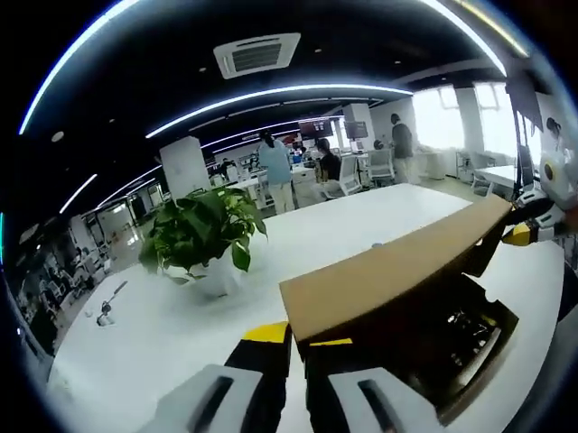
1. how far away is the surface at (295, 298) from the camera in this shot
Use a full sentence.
The surface at (295, 298) sits 104 millimeters from the camera.
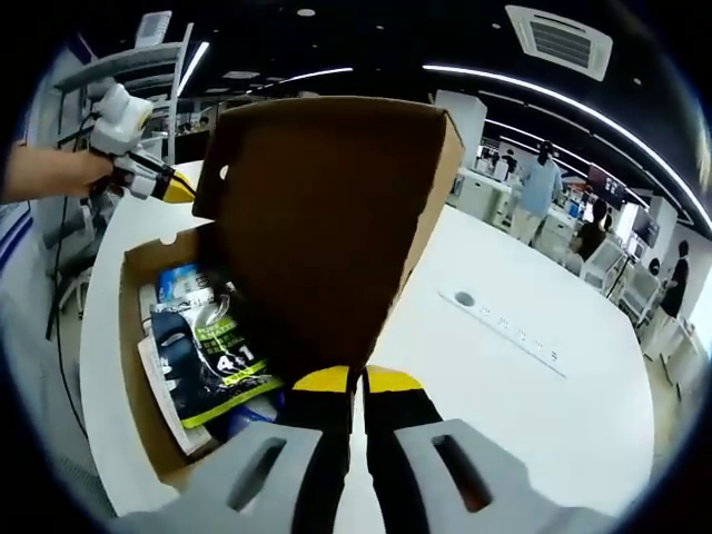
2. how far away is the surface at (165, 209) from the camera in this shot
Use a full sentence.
The surface at (165, 209) sits 519 millimeters from the camera.
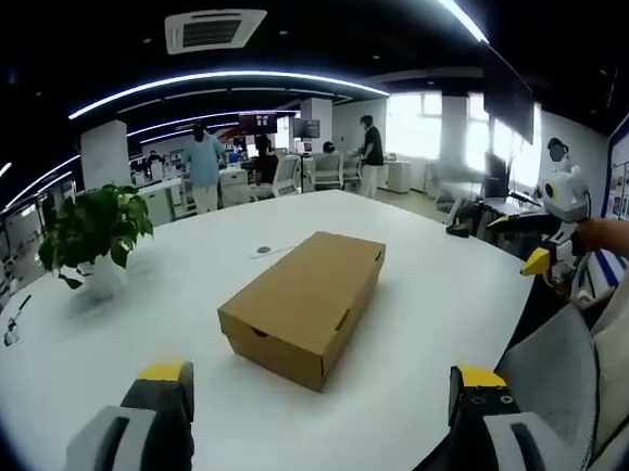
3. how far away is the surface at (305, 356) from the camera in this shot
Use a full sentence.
The surface at (305, 356) sits 220 millimeters from the camera.
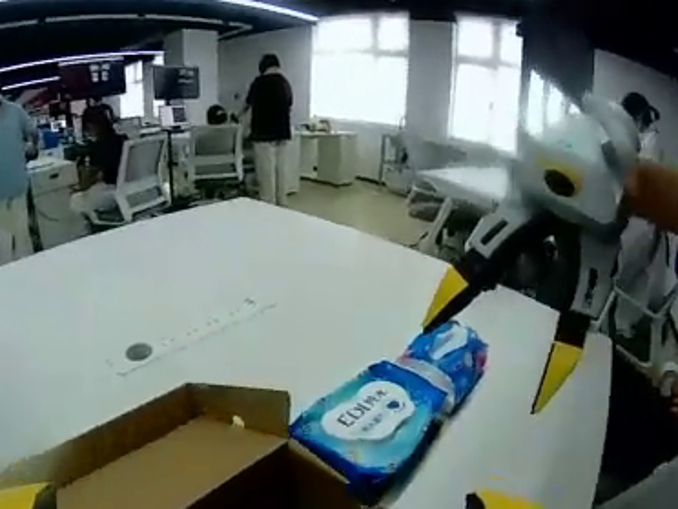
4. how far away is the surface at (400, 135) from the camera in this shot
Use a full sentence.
The surface at (400, 135) sits 4637 millimeters from the camera.
